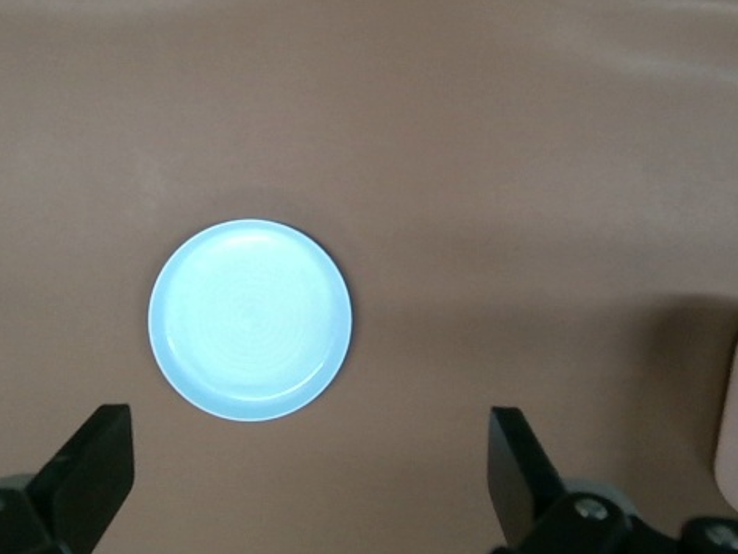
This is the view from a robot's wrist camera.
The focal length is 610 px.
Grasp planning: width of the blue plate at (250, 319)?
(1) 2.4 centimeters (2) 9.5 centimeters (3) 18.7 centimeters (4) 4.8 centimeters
3
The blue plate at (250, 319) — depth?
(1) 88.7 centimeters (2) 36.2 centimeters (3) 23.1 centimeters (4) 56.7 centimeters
4
